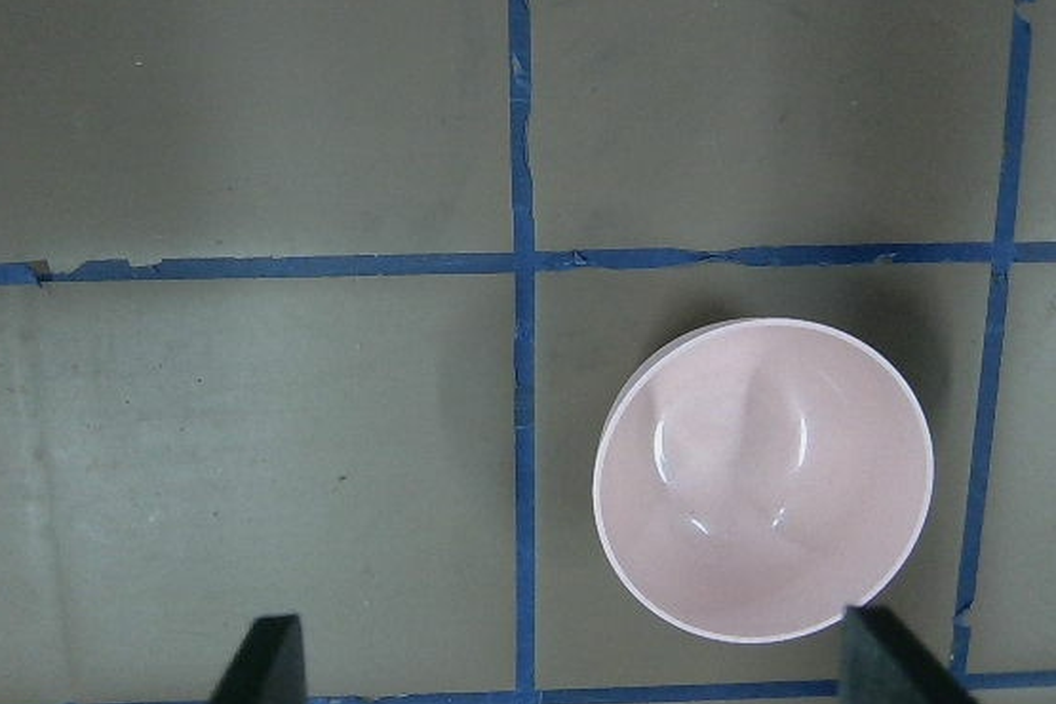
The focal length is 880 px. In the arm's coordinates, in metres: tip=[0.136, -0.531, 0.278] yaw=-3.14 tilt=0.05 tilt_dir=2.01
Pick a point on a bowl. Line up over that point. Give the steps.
Bowl: at (762, 478)
Where the gripper would land: (514, 352)
Offset right in the image ≈ 0.125 m
Offset up in the image ≈ -0.067 m
Image right, in the arm's axes = (cos(yaw), sin(yaw)) = (cos(-3.14), sin(-3.14)) = (-1.000, -0.002)
Image up, in the arm's axes = (-sin(yaw), cos(yaw)) = (0.002, -1.000)
Move = offset right × image right + offset up × image up = 0.125 × (-1.000, -0.002) + (-0.067) × (0.002, -1.000) = (-0.125, 0.067) m
Goal = tip + move = (0.136, -0.531) + (-0.125, 0.067) = (0.011, -0.464) m
Length of the move = √((-0.125)² + 0.067²) = 0.142 m
Lined up before the move (within 0.02 m)? 0.142 ≥ 0.02, so no
